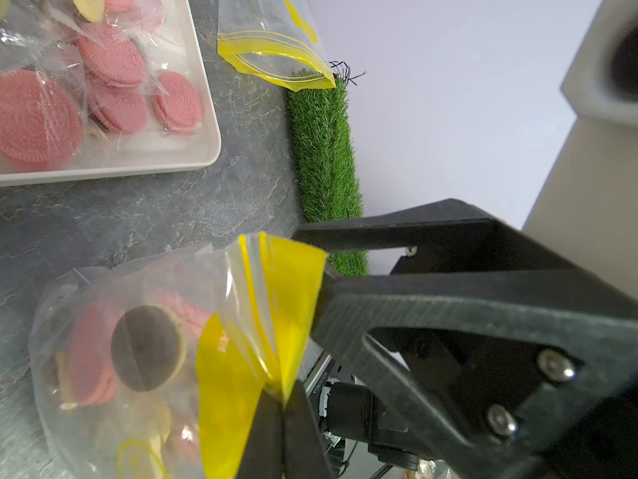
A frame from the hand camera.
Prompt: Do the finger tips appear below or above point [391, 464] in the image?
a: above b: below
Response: a

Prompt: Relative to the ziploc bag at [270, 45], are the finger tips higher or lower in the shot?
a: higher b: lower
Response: b

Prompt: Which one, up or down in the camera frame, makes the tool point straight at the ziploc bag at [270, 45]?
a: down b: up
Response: b

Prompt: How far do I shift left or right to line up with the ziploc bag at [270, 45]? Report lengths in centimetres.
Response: left: 0.5 cm

